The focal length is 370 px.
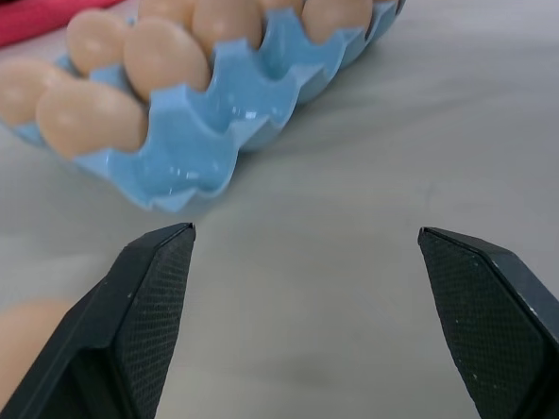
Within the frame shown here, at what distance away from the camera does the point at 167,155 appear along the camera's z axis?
171mm

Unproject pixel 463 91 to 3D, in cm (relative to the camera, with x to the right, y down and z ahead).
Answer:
(10.0, -6.5, 20.2)

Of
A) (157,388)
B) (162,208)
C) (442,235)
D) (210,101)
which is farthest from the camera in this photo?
(210,101)

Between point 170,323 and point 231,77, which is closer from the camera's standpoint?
point 170,323

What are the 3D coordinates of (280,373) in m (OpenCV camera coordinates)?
(0.000, 0.047, 0.106)

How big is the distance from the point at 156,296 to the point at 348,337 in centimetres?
6.3

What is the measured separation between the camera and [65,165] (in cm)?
19.5

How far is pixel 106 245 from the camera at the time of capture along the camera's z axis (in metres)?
0.152

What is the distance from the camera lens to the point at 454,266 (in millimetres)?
84

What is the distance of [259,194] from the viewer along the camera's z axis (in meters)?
0.163

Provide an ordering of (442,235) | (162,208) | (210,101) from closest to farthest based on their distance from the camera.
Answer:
(442,235)
(162,208)
(210,101)

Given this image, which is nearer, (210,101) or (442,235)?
(442,235)

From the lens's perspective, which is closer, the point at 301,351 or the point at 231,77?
the point at 301,351

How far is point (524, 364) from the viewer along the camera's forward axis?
6.2cm

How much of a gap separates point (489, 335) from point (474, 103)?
16.0cm

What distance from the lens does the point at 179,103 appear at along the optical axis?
0.170 m

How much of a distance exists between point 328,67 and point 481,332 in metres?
0.163

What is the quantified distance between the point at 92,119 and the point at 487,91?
199 mm

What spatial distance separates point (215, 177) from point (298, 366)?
82 millimetres

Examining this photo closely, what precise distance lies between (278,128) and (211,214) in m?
0.050

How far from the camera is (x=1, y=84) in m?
0.177

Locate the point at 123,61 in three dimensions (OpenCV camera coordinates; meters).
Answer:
(-0.082, -0.078, 0.195)

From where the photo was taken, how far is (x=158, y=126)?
0.169 m
